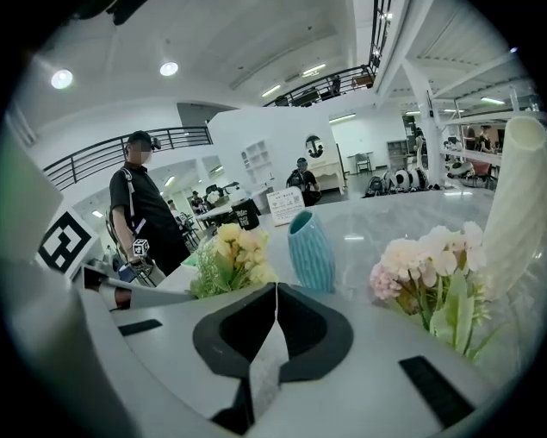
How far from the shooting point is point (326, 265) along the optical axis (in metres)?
0.14

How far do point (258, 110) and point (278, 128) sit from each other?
0.85 metres

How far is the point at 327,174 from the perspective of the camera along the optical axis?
2.71m

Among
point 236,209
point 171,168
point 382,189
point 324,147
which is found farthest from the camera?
point 171,168

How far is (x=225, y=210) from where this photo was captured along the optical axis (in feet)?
3.85

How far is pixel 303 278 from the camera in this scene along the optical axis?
14.9 centimetres

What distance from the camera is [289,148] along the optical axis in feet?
10.50

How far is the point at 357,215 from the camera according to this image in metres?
0.34

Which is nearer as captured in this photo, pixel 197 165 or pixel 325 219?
pixel 325 219

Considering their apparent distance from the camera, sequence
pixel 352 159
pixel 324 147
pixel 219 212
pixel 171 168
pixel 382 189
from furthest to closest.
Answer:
pixel 352 159, pixel 171 168, pixel 324 147, pixel 382 189, pixel 219 212

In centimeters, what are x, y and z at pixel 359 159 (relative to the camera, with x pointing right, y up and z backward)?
(308.3, 214.1, -392.9)

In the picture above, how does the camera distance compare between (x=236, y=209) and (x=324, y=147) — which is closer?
(x=236, y=209)

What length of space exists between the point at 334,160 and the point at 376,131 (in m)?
2.93

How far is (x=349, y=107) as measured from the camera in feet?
10.04

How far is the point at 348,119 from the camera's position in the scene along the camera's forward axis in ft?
12.25

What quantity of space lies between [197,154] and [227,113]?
1703mm

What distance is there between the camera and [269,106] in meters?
4.31

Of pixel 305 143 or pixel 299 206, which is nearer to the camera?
pixel 299 206

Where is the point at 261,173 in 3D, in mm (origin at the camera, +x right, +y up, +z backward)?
(-366, 1364, -3798)

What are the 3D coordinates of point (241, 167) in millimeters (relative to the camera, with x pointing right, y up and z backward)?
(-1038, 1666, -4017)

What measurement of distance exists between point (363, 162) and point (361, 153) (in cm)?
44.7

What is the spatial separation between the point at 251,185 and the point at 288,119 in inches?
87.15

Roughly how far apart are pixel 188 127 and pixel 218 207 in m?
4.38
